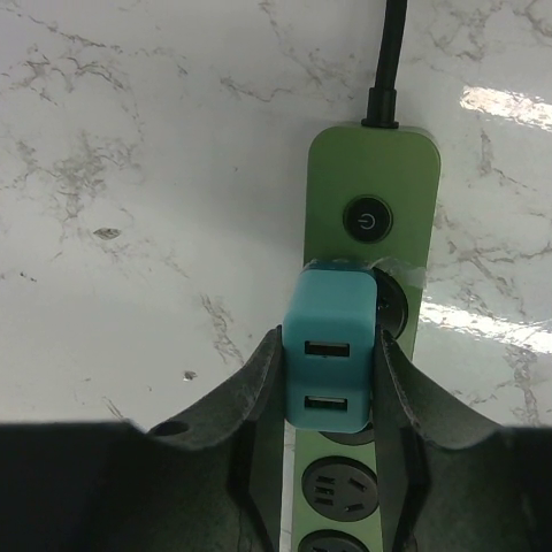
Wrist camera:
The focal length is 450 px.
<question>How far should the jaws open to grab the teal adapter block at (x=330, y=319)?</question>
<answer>Approx. 25 millimeters.</answer>
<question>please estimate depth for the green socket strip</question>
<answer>Approx. 149 millimeters.</answer>
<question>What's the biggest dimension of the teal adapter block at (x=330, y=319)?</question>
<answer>Approx. 50 millimeters.</answer>
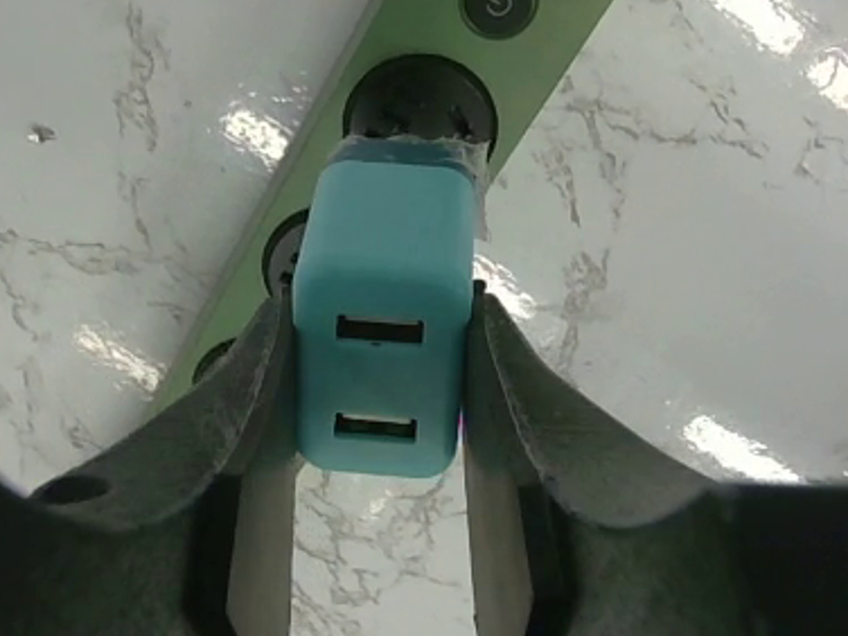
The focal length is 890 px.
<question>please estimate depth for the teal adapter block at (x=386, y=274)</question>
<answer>Approx. 126 millimeters.</answer>
